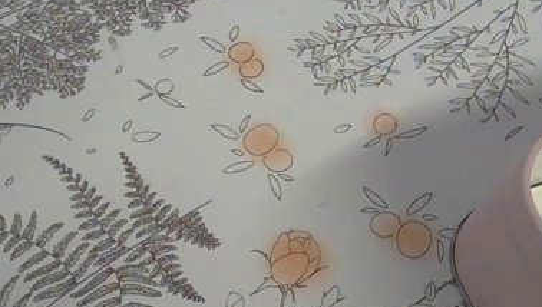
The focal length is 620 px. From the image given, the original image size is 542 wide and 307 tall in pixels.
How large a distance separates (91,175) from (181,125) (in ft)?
0.121

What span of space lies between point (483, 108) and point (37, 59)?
0.164 meters

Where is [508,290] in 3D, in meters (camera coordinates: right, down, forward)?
(0.062, 0.036, 0.168)

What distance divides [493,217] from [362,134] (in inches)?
2.51

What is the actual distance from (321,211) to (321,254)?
0.015 m

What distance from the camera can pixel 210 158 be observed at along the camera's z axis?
0.713 feet

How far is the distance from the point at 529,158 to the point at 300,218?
0.076 metres

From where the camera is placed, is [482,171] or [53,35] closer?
[482,171]

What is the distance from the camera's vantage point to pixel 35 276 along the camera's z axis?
0.198 meters

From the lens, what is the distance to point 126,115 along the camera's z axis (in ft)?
0.737

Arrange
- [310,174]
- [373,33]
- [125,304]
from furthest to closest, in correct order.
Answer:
1. [373,33]
2. [310,174]
3. [125,304]

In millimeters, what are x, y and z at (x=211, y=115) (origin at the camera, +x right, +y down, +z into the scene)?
(-22, -13, 225)

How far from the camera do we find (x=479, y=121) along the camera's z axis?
0.224m

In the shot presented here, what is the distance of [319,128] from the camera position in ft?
0.731

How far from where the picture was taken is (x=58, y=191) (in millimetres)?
211

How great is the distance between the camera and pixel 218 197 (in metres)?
0.211

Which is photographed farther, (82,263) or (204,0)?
(204,0)

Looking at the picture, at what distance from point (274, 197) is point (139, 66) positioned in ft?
0.239

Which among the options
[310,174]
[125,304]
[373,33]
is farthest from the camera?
[373,33]

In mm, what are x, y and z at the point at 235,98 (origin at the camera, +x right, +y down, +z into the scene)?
(-13, -20, 228)

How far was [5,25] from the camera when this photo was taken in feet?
0.797

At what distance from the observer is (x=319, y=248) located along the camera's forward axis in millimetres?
203

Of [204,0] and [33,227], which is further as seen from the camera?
[204,0]
